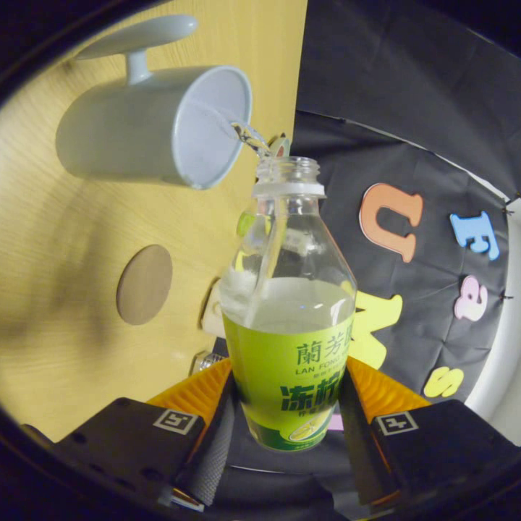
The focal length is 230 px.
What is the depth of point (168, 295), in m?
0.357
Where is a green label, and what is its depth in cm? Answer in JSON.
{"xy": [287, 366], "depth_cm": 8.9}
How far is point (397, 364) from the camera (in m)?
0.783
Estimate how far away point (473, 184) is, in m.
0.908
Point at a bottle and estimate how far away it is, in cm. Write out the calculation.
Position in the image: (287, 286)
Endpoints: (221, 303), (354, 303)
Span in the image = 354 - 221 = 133 px
Physical span ~ 5.6 cm
Distance from the camera = focal length * physical span / span in the image = 230 * 5.6 / 133 = 9.7 cm
